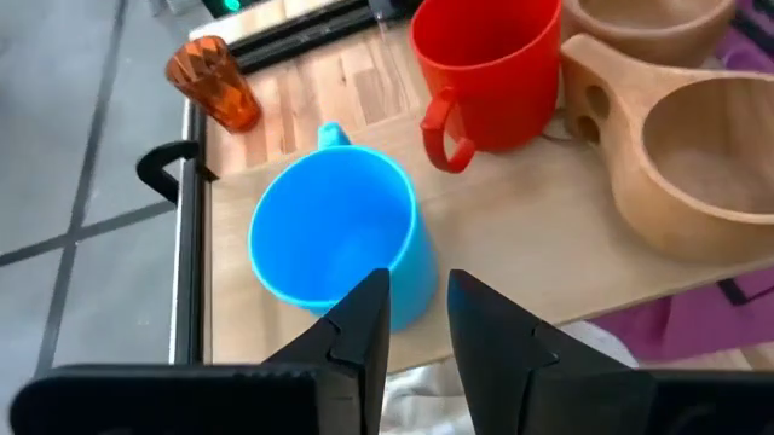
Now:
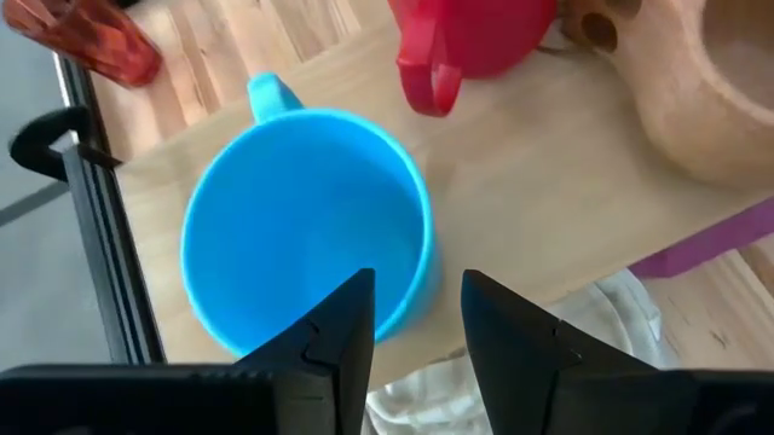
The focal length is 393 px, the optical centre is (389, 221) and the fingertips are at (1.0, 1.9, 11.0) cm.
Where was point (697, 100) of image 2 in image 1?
[636, 181]
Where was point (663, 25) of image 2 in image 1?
[619, 126]
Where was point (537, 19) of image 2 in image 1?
[537, 114]
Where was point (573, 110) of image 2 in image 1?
[564, 186]
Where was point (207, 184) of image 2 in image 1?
[272, 193]
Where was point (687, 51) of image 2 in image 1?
[631, 145]
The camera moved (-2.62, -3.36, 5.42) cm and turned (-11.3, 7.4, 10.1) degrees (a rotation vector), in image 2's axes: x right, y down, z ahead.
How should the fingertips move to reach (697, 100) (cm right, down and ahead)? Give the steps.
Same point in image 1: (636, 181)
Lens distortion: small
Corrected for the turn = (636, 181) rotated by (11.3, -7.4, -10.1) degrees = (563, 68)
Shift in x = 563 - 697 = -134 px
Pixels from centre = 563 - 389 = 174 px
Depth = (focal length * move right - pixels from centre * move ahead) / shift = (393 * (-2.62) - 174 * 5.42) / (-134) = (-1029.66 - 943.08) / (-134) = -1972.74 / (-134) = 14.7 cm
Right of the camera: about 11.7 cm
Down from the camera: about -4.6 cm
Offset = (right, down, depth) - fingertips = (11.7, -4.6, 14.7) - (1.0, 1.9, 11.0) = (10.7, -6.5, 3.7) cm
Would closing now pinch that exact spot? no
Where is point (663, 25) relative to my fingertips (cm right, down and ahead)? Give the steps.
Same point in image 1: (619, 126)
Lens distortion: small
Corrected for the turn = (619, 126) rotated by (11.3, -7.4, -10.1) degrees = (543, 12)
Shift in x = 543 - 663 = -120 px
Pixels from centre = 543 - 389 = 154 px
Depth = (focal length * move right - pixels from centre * move ahead) / shift = (393 * (-2.62) - 154 * 5.42) / (-120) = (-1029.66 - 834.68) / (-120) = -1864.34 / (-120) = 15.5 cm
Right of the camera: about 11.0 cm
Down from the camera: about -7.8 cm
Offset = (right, down, depth) - fingertips = (11.0, -7.8, 15.5) - (1.0, 1.9, 11.0) = (10.0, -9.7, 4.5) cm
Would closing now pinch that exact spot? no
